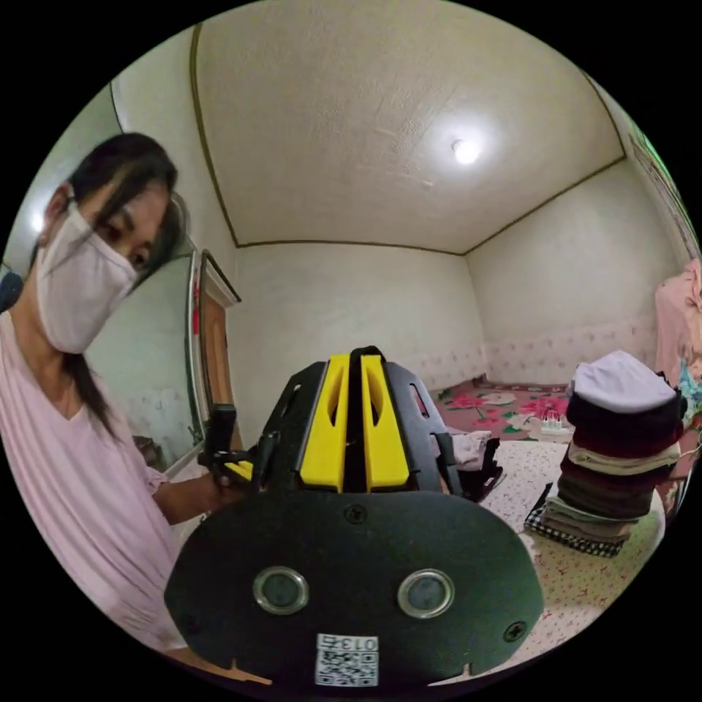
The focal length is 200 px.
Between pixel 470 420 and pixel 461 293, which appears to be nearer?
pixel 470 420

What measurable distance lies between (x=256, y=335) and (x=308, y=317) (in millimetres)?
754

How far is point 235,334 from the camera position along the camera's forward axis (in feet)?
8.222

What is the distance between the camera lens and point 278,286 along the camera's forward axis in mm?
2652

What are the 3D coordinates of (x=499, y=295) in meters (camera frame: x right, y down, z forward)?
(2.487, -1.032, 2.863)

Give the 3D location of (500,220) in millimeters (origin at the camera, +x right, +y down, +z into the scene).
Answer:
(2220, -2026, 2178)

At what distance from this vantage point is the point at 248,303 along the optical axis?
255.5 cm

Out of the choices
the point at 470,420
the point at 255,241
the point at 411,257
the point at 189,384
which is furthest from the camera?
the point at 411,257

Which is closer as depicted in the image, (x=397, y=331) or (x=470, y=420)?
(x=470, y=420)

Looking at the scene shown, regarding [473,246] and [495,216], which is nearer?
[495,216]

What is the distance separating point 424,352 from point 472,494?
255.7 cm

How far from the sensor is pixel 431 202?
201.1 centimetres

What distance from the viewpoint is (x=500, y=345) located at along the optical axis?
303.8cm

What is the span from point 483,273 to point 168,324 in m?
4.319

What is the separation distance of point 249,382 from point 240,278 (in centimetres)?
146.0

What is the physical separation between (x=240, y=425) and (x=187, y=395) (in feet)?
4.319

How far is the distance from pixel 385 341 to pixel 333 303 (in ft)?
3.006

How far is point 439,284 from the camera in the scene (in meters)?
3.210

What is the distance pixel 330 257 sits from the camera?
282.2 centimetres

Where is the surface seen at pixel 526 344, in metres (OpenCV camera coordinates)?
(2.760, -0.190, 2.542)

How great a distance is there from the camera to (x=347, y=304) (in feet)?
9.354

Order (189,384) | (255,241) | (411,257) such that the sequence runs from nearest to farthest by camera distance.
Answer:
(189,384) → (255,241) → (411,257)

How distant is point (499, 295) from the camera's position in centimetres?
285.5
